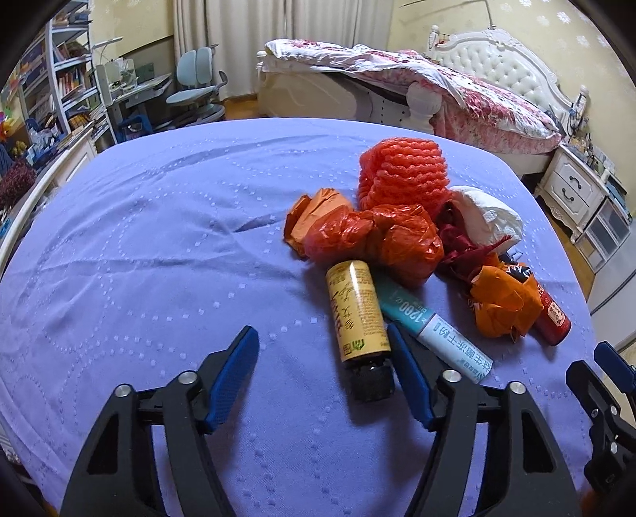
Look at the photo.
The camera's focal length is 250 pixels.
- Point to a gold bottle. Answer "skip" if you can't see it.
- [355, 314]
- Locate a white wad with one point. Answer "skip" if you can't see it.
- [488, 218]
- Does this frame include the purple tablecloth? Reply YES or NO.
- YES
